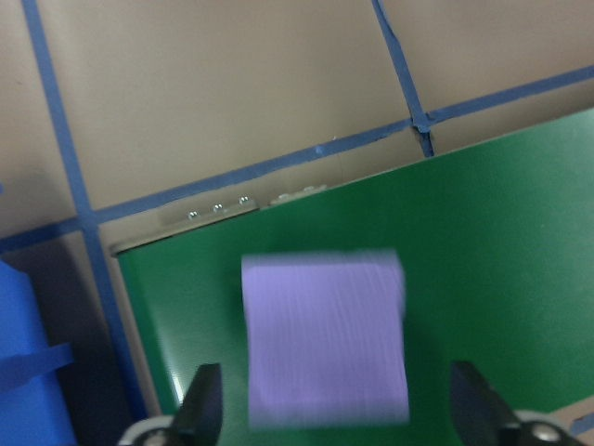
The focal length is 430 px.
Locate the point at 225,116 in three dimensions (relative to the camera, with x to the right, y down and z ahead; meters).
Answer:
(-0.054, -0.076, 0.305)

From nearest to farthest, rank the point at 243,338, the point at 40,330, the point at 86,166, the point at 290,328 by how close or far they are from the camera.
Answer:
1. the point at 290,328
2. the point at 243,338
3. the point at 40,330
4. the point at 86,166

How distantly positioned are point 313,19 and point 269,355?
0.804ft

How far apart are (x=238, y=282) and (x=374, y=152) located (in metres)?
0.14

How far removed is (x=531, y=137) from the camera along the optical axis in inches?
9.54

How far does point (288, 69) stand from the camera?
0.31m

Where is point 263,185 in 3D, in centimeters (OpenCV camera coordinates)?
(-2.6, -2.7, 30.0)

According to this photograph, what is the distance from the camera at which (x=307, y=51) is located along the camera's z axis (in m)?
0.32

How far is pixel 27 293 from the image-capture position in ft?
0.88

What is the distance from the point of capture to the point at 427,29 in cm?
32.2

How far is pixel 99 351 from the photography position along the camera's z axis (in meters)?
0.28

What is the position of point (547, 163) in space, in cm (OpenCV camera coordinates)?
(13.9, -3.4, 24.1)

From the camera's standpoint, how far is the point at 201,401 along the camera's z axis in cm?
12.0

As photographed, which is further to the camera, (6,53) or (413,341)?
(6,53)

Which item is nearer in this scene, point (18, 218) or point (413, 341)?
point (413, 341)

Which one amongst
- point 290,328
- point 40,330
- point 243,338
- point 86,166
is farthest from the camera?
point 86,166

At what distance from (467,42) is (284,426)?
0.962ft

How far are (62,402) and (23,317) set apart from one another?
59 mm

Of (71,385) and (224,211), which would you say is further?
(71,385)

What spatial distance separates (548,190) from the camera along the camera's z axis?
0.785 feet

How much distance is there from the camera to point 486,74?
32.0cm

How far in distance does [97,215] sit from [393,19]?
255 millimetres

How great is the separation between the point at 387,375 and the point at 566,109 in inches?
10.10
